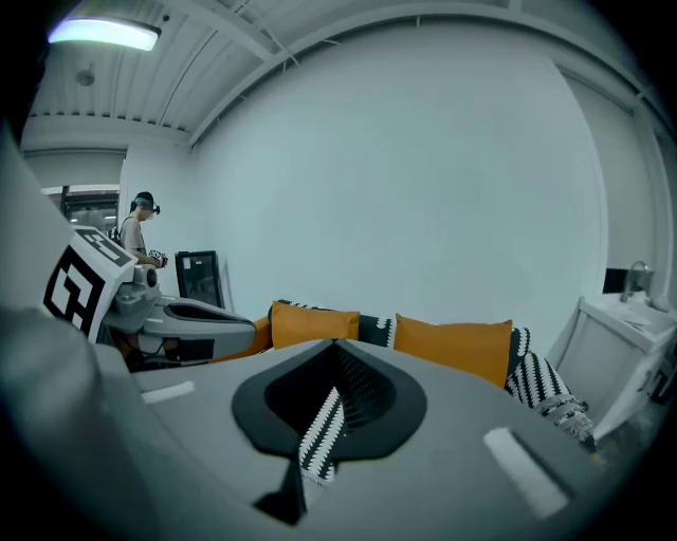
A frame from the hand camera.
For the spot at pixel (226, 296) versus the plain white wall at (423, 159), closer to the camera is the plain white wall at (423, 159).
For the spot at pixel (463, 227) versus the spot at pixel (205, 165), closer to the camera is the spot at pixel (463, 227).
